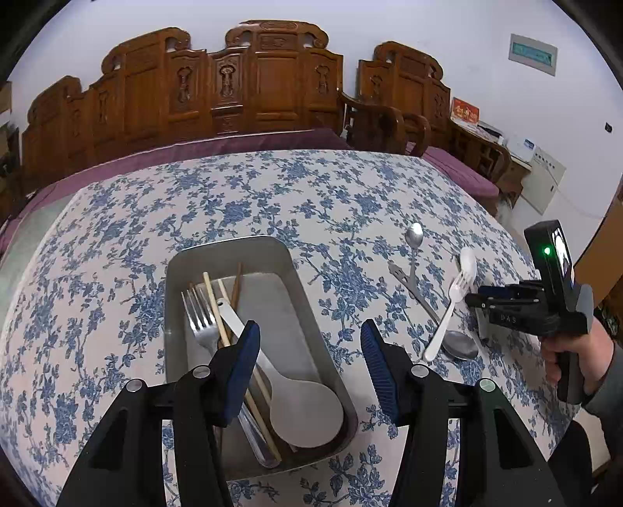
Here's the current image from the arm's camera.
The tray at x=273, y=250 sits 0.250 m from the camera.
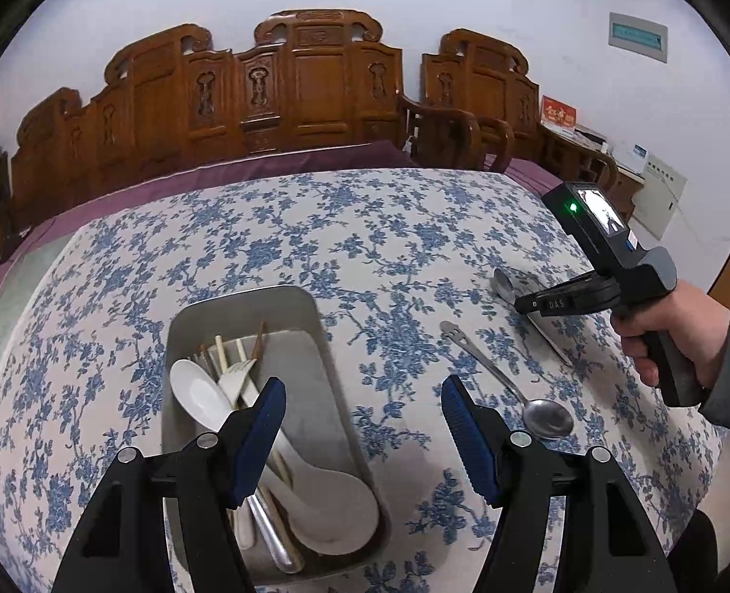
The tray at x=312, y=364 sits 0.245 m from the camera.
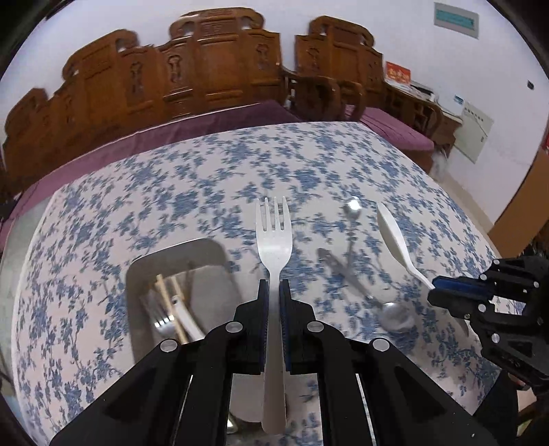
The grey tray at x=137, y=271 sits 0.207 m from the camera.
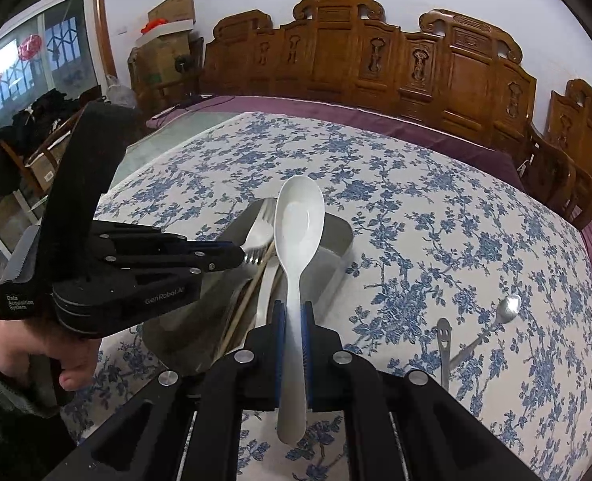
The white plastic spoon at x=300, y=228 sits 0.153 m from the camera.
